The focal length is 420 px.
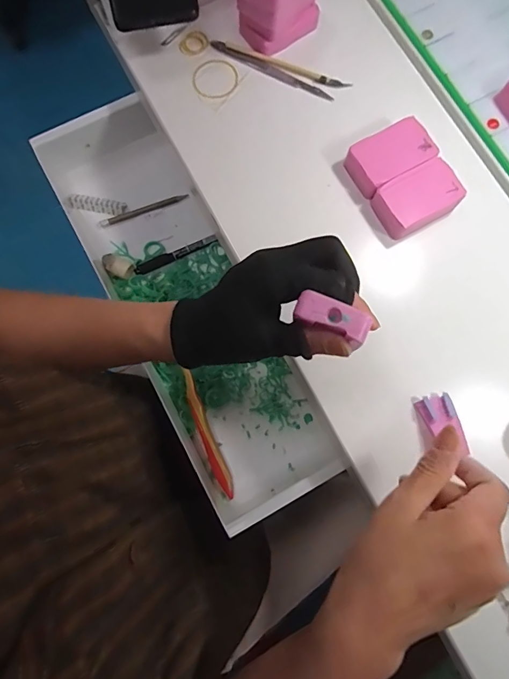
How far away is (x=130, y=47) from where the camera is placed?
0.43 metres

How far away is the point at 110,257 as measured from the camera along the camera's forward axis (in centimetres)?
49.1

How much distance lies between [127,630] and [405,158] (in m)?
0.41

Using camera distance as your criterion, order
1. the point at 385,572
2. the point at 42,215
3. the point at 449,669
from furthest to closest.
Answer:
the point at 42,215, the point at 449,669, the point at 385,572

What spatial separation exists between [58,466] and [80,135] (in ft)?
1.26

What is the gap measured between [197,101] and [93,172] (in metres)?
0.17

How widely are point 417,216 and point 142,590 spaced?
0.35 meters

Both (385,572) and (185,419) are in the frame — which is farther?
(185,419)

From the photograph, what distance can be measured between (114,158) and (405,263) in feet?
1.45

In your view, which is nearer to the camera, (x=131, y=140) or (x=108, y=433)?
(x=108, y=433)

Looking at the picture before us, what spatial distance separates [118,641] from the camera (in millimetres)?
222

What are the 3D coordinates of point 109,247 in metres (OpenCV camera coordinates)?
(-0.172, -0.110, 0.499)

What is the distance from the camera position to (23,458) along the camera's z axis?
21.6 cm

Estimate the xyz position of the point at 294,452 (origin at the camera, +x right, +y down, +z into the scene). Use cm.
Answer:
(4.2, 11.8, 43.9)

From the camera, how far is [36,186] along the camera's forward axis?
1.48 metres

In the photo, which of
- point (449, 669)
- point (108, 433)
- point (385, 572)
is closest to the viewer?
point (385, 572)

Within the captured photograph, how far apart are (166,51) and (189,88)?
4.8 cm

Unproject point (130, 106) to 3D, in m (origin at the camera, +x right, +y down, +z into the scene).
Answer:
(-0.137, -0.257, 0.464)

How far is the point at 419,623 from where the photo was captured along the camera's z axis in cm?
23.1

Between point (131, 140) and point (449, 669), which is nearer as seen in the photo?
point (131, 140)

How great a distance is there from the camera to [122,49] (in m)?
0.42

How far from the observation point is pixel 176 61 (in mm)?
417

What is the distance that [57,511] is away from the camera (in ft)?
0.74
